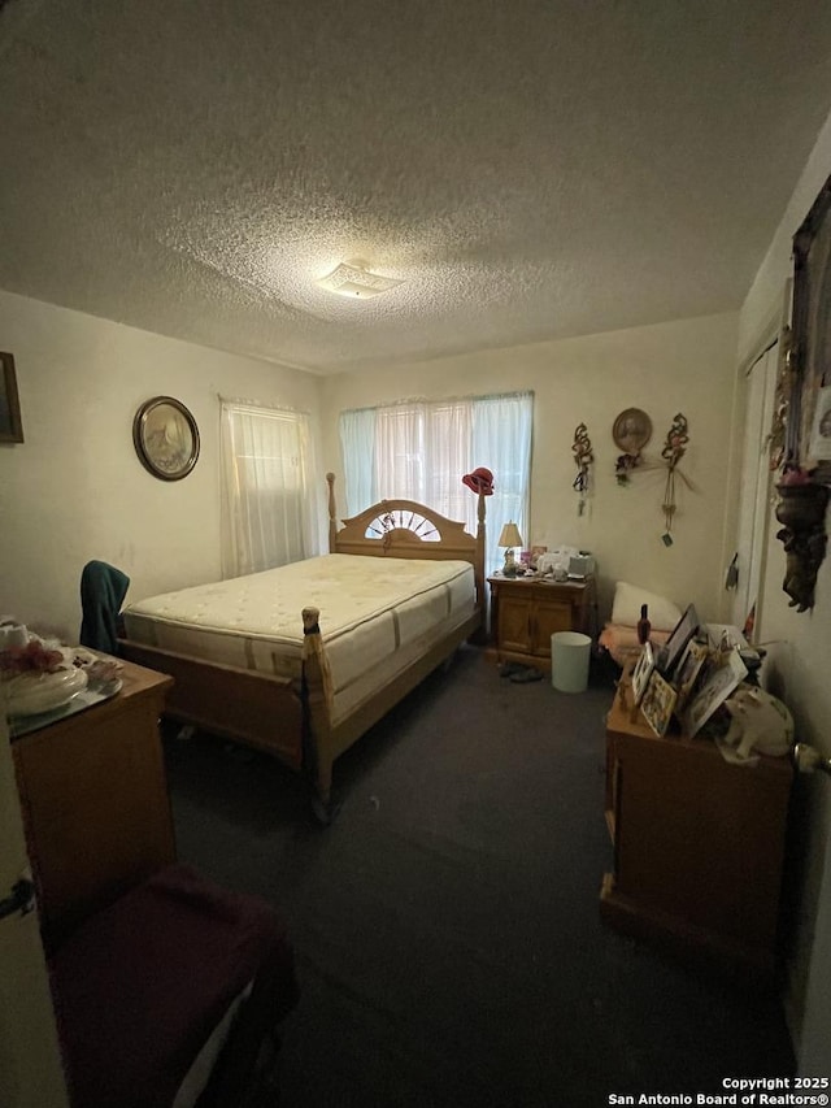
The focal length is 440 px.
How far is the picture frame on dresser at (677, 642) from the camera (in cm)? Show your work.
Opposite edges: (696, 611), (660, 673)
Actual size ≈ 25.1 cm
Size in the image = √((696 - 660)² + (673 - 611)²) = 72 px
Depth = focal length × actual size / size in the image = 440 × 25.1 / 72 = 153.4 cm
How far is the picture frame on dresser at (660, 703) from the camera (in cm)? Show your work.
Opposite edges: (653, 669), (661, 737)
Actual size ≈ 21.0 cm
Size in the image = √((661 - 653)² + (737 - 669)²) = 68 px
Depth = focal length × actual size / size in the image = 440 × 21.0 / 68 = 135.9 cm
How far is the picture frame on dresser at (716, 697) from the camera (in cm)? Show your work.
Opposite edges: (741, 657), (682, 731)
Actual size ≈ 27.5 cm
Size in the image = √((741 - 682)² + (731 - 657)²) = 95 px
Depth = focal length × actual size / size in the image = 440 × 27.5 / 95 = 127.4 cm
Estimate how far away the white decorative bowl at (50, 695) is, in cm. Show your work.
Opposite edges: (3, 698), (87, 684)
Actual size ≈ 20.3 cm
Size in the image = √((87 - 3)² + (698 - 684)²) = 85 px
Depth = focal length × actual size / size in the image = 440 × 20.3 / 85 = 105.1 cm
